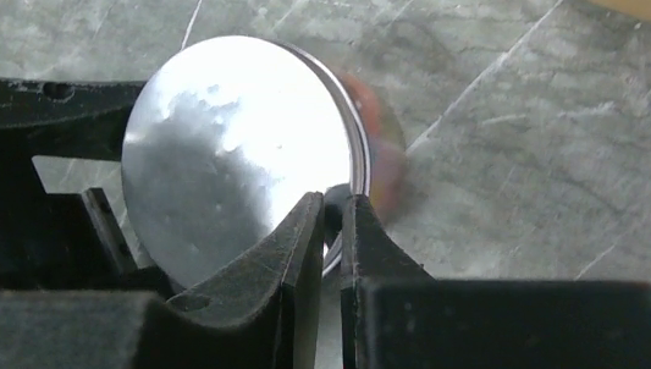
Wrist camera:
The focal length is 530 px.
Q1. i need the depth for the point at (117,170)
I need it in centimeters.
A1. 27 centimeters

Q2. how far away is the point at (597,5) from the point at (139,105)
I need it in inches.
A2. 6 inches

